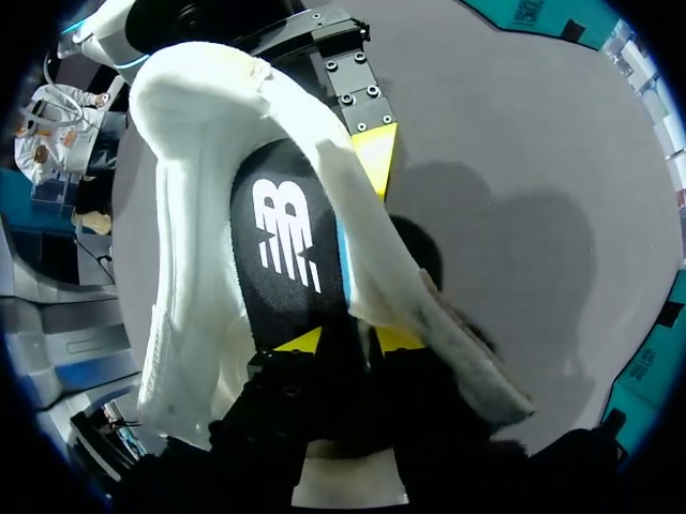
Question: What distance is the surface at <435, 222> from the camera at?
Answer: 5 inches

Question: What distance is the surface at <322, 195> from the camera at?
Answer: 4 inches

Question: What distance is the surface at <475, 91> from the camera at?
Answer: 5 inches

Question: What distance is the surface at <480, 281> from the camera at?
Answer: 5 inches

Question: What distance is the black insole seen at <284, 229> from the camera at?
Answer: 4 inches

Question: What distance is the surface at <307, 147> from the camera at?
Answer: 3 inches

